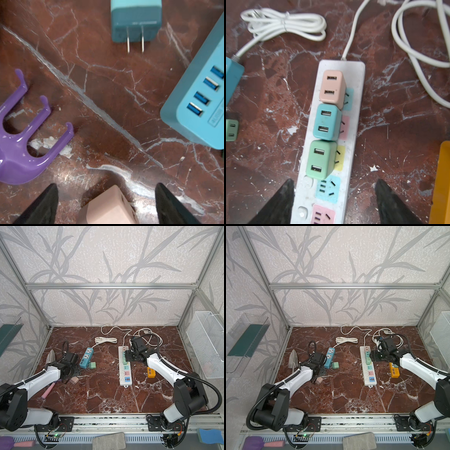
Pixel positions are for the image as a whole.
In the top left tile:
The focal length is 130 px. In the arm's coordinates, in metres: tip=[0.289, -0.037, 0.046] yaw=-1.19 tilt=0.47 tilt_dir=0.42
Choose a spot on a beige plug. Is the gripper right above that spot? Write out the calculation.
Beige plug: pixel (108, 210)
Spot straight below the gripper: (106, 169)
Offset right in the picture ~ 0.001 m
Offset up in the picture ~ -0.023 m
Picture right, in the arm's axes = (cos(yaw), sin(yaw)) = (cos(-1.19), sin(-1.19)) = (0.372, -0.928)
Picture up, in the arm's axes = (-sin(yaw), cos(yaw)) = (0.928, 0.372)
Move = offset right * picture right + offset up * picture up = 0.001 * (0.372, -0.928) + (-0.023) * (0.928, 0.372) = (-0.021, -0.009) m
Target = tip + move = (0.289, -0.037) + (-0.021, -0.009) = (0.268, -0.046) m
Length of the move = sqrt((-0.021)**2 + (-0.009)**2) = 0.023 m
Lined up (within 0.02 m)? 0.023 >= 0.02, so no
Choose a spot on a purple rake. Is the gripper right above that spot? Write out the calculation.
Purple rake: pixel (11, 145)
Spot straight below the gripper: (106, 169)
Offset right in the picture ~ -0.092 m
Offset up in the picture ~ 0.025 m
Picture right, in the arm's axes = (cos(yaw), sin(yaw)) = (cos(-1.19), sin(-1.19)) = (0.372, -0.928)
Picture up, in the arm's axes = (-sin(yaw), cos(yaw)) = (0.928, 0.372)
Move = offset right * picture right + offset up * picture up = -0.092 * (0.372, -0.928) + 0.025 * (0.928, 0.372) = (-0.011, 0.095) m
Target = tip + move = (0.289, -0.037) + (-0.011, 0.095) = (0.278, 0.058) m
Length of the move = sqrt((-0.011)**2 + 0.095**2) = 0.096 m
Lined up (within 0.02 m)? 0.096 >= 0.02, so no
